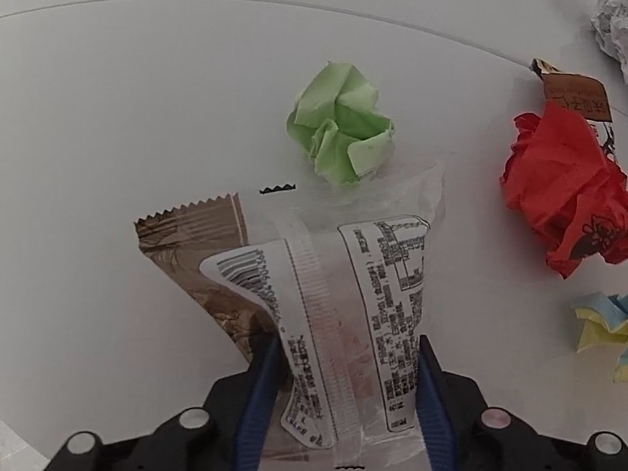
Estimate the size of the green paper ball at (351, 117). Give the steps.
Actual size ≈ 3.2 cm
Endpoints: (308, 159), (378, 93)
Size in the image = √((378 − 308)² + (159 − 93)²) = 96 px
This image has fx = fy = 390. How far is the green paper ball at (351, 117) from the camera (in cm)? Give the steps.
Distance = focal length × actual size ÷ size in the image = 390 × 3.2 ÷ 96 = 13.0 cm
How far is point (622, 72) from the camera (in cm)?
16.1
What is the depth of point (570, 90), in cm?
13.9
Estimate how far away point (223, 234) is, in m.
0.102
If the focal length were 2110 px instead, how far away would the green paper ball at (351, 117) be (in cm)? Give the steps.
Distance = focal length × actual size ÷ size in the image = 2110 × 3.2 ÷ 96 = 70.3 cm
